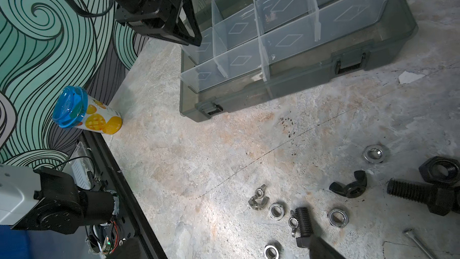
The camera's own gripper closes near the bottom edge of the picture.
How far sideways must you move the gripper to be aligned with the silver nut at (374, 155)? Right by 17.7 cm
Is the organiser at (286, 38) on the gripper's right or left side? Right
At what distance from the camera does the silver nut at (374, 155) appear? 19.8 cm
